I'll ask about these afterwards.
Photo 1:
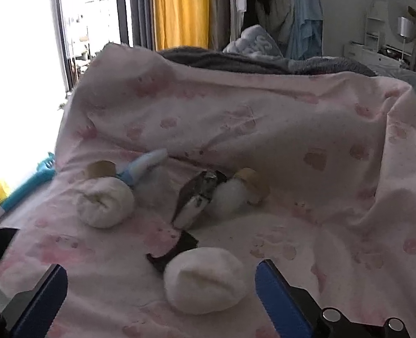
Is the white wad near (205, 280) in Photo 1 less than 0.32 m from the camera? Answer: Yes.
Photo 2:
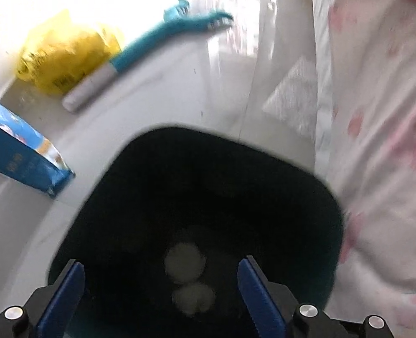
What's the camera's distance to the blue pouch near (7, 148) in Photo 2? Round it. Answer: It's 0.36 m away.
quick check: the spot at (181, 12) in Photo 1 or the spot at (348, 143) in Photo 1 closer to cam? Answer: The spot at (348, 143) in Photo 1 is nearer.
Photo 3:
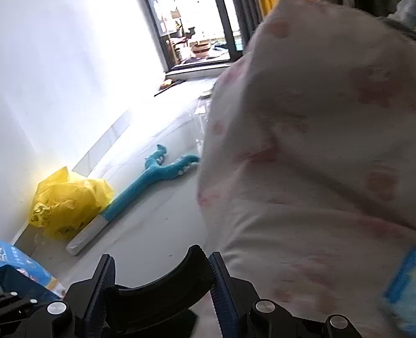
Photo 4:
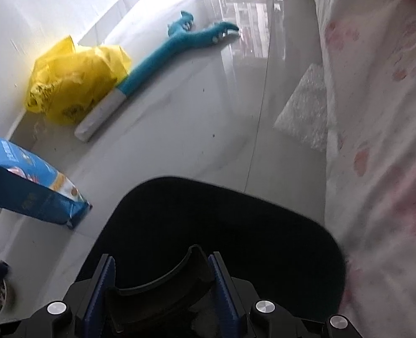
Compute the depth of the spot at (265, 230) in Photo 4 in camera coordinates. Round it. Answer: The spot at (265, 230) in Photo 4 sits about 0.22 m away.
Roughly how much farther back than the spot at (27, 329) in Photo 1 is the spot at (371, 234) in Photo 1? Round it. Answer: 0.21 m.
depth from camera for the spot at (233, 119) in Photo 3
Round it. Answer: Maybe 0.28 m.
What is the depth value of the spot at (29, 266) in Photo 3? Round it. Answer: 0.54 m or so.
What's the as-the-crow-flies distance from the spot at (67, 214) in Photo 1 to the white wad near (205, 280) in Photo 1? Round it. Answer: My estimate is 0.19 m.
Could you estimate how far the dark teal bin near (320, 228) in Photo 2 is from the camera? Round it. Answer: Close to 0.21 m.
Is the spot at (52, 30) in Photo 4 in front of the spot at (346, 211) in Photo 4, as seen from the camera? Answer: No.
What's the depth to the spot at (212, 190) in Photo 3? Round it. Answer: Approximately 0.36 m.
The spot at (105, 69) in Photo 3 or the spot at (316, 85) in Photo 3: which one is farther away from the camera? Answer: It's the spot at (105, 69) in Photo 3.
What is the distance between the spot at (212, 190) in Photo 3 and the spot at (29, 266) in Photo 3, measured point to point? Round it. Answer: Just about 0.57 m.
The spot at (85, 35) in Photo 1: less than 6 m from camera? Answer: Yes.
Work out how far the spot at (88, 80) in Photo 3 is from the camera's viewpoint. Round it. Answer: Somewhere near 1.23 m.
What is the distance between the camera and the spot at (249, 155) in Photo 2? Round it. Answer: Close to 0.23 m.
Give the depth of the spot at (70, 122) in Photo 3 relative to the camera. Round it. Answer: Looks like 1.10 m.
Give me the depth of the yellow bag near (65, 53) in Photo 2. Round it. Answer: I'd estimate 0.58 m.
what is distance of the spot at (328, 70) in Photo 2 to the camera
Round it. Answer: It's 0.32 m away.
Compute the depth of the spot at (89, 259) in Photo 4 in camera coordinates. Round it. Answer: That's 0.21 m.
